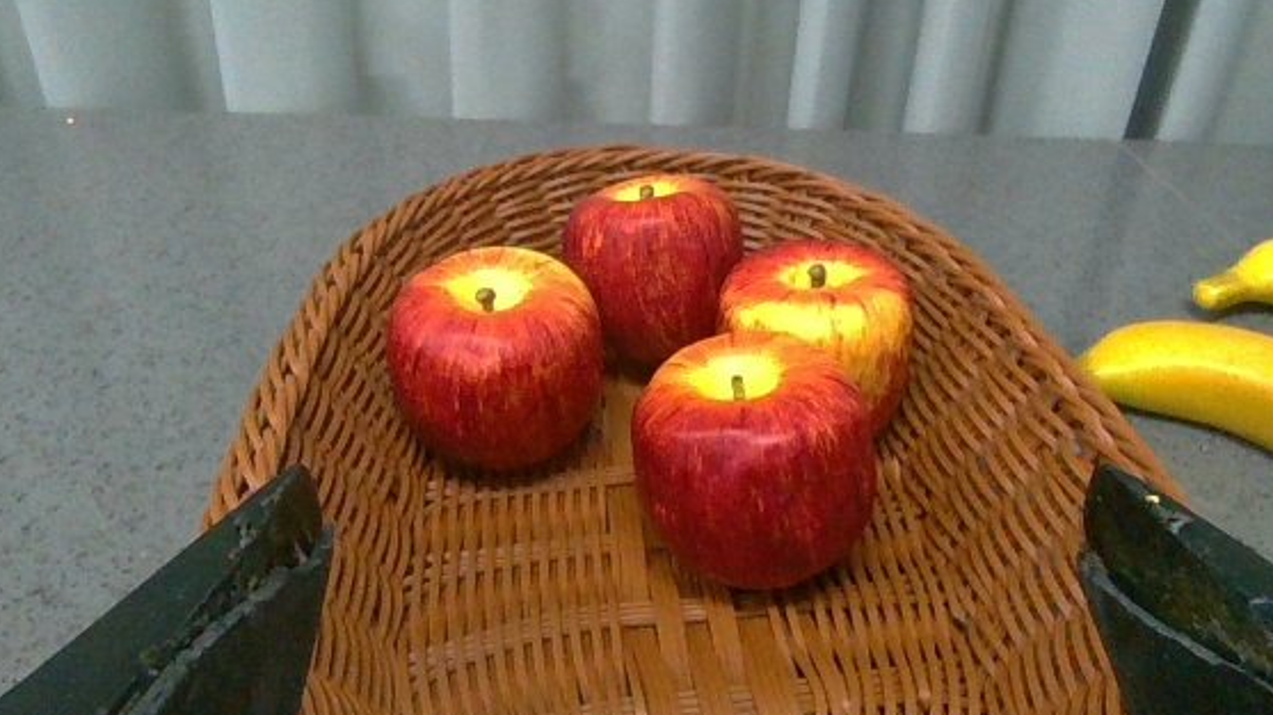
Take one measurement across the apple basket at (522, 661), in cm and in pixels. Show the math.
True span ≈ 24.1 cm
Opposite edges: (215, 484), (1173, 484)
Apparent span = 1173 − 215 = 958 px
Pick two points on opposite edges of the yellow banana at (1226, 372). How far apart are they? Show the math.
True span ≈ 3.9 cm
Opposite edges: (1207, 423), (1244, 330)
Apparent span = √((1244 − 1207)² + (423 − 330)²) = 100 px
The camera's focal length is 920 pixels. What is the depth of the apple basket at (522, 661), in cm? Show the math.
Distance from the camera = focal length × true span / apparent span = 920 × 24.1 / 958 = 23.1 cm
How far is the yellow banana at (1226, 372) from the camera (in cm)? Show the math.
Distance from the camera = focal length × true span / apparent span = 920 × 3.9 / 100 = 35.9 cm
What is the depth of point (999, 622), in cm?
25.0
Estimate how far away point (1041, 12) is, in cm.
62.7
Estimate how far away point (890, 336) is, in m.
0.29
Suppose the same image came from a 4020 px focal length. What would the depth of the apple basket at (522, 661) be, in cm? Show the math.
Distance from the camera = focal length × true span / apparent span = 4020 × 24.1 / 958 = 101.1 cm
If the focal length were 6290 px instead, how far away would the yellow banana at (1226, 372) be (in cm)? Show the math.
Distance from the camera = focal length × true span / apparent span = 6290 × 3.9 / 100 = 245.3 cm
